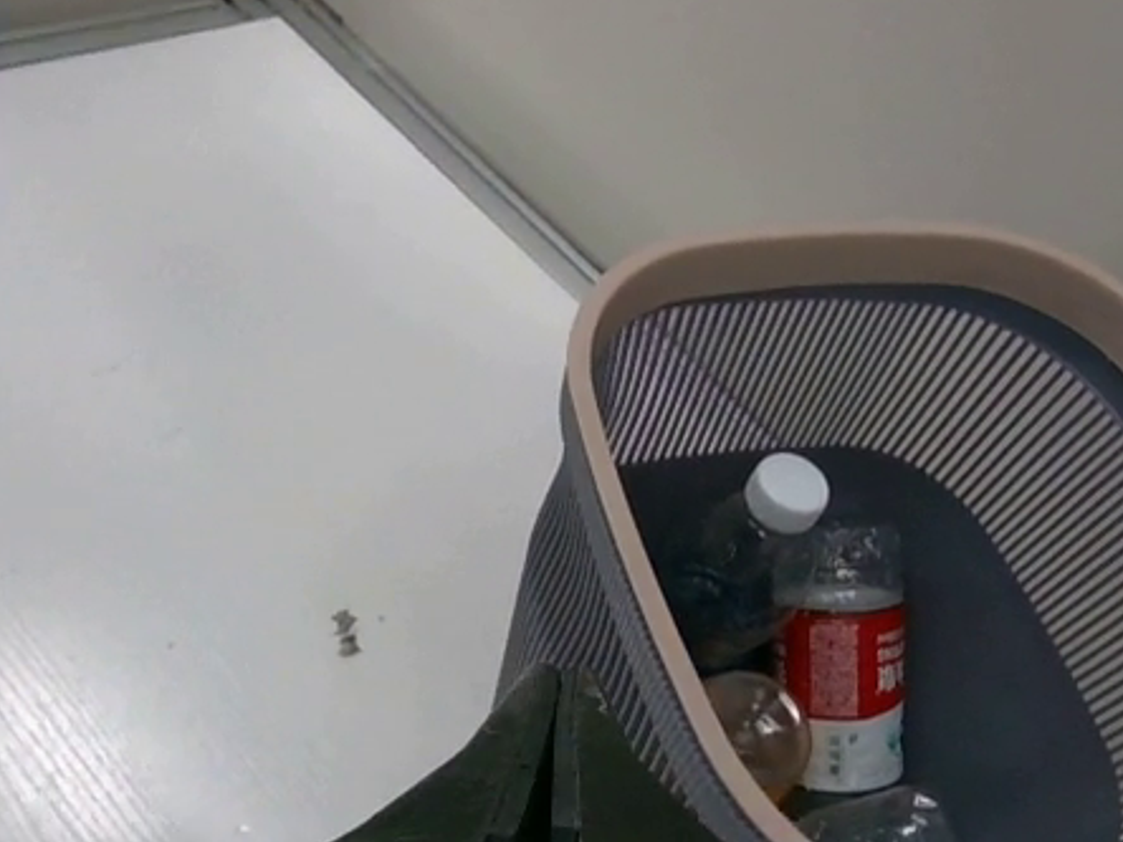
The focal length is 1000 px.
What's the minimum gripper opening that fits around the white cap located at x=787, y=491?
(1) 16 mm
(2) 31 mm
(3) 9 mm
(2)
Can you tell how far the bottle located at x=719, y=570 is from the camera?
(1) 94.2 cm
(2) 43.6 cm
(2)
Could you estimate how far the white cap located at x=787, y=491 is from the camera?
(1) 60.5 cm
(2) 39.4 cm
(2)
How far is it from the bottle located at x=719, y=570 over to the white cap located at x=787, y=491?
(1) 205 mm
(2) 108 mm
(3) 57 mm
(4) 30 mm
(3)
